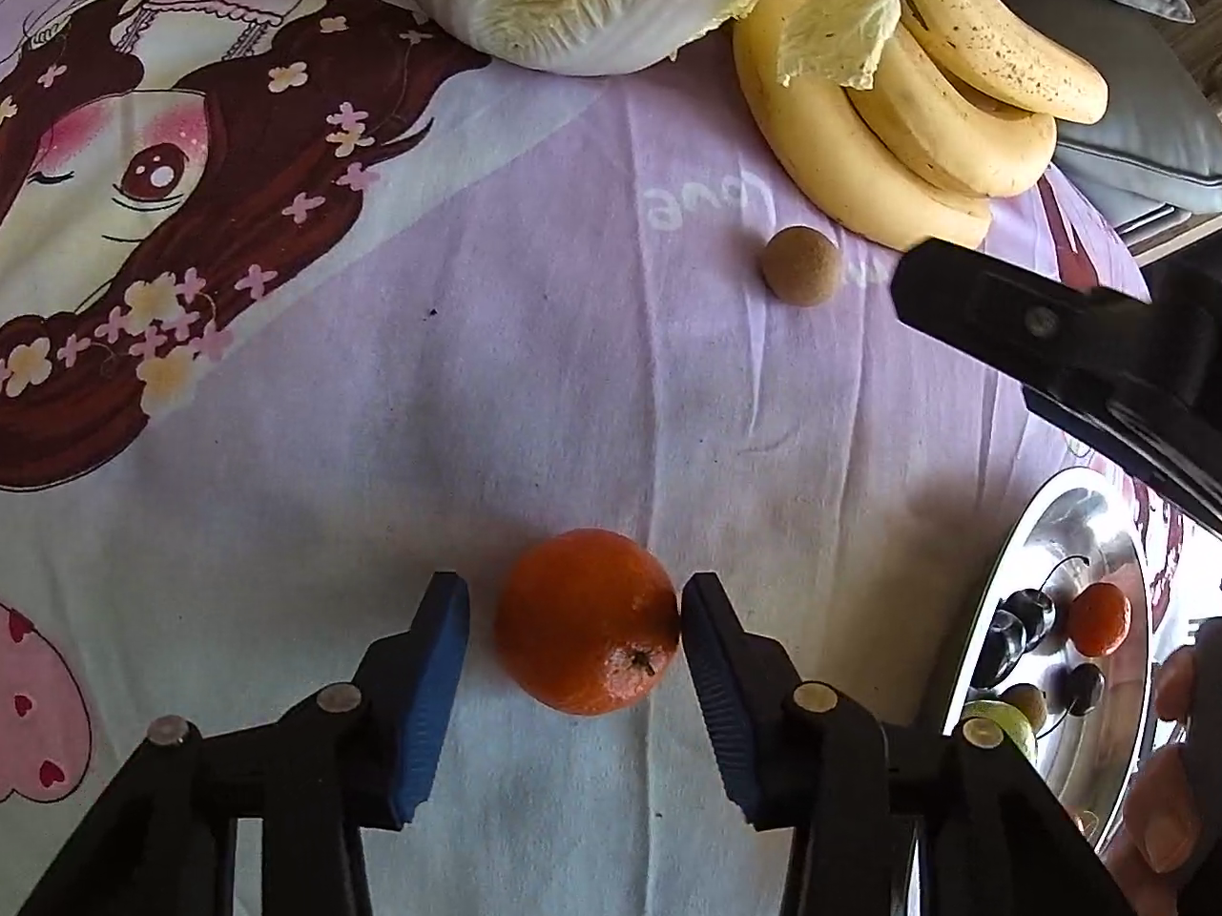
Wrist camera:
Can you estimate how far the tangerine @ 585,628 is from the small brown round fruit @ 802,266? Use a full sentence.
Answer: As the crow flies, the small brown round fruit @ 802,266 to the tangerine @ 585,628 is 12.1 centimeters.
What's the distance from my viewpoint to the small brown round fruit @ 802,266? Use a full sentence.
Answer: The picture puts the small brown round fruit @ 802,266 at a depth of 15.8 centimeters.
Give me the depth of the tangerine @ 585,628. Use a full sentence.
Answer: Seen from the camera, the tangerine @ 585,628 lies at a depth of 10.5 centimeters.
How wide must the gripper open to fit around the tangerine @ 585,628? Use a full sentence.
Answer: To grasp the tangerine @ 585,628, the gripper must open about 3.7 centimeters.
